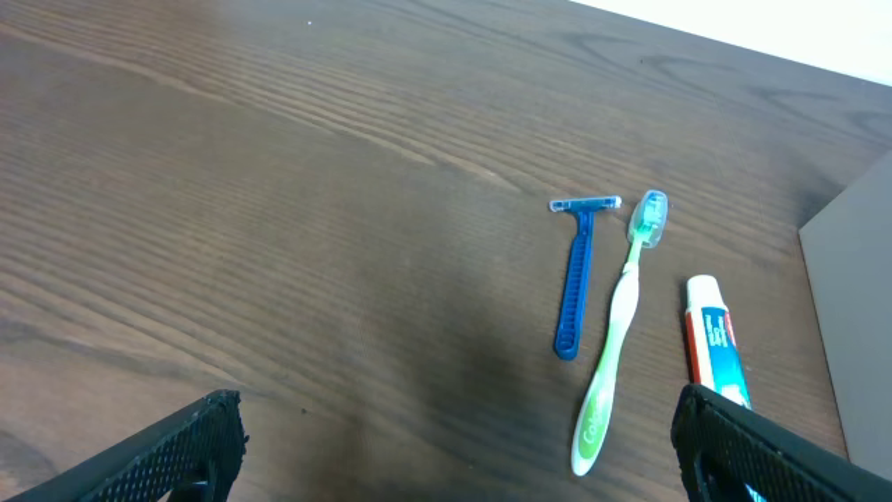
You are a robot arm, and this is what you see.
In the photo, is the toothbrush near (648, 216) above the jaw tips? Yes.
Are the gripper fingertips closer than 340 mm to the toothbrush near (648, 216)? Yes.
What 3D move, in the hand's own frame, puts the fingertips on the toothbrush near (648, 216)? 12.7 cm to the right, 3.3 cm down and 19.5 cm forward.
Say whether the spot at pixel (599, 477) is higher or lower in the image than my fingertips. Lower.
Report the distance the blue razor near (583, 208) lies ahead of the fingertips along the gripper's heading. 20.8 cm.
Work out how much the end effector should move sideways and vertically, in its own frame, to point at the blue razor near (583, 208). 8.8 cm to the right and 3.3 cm down.
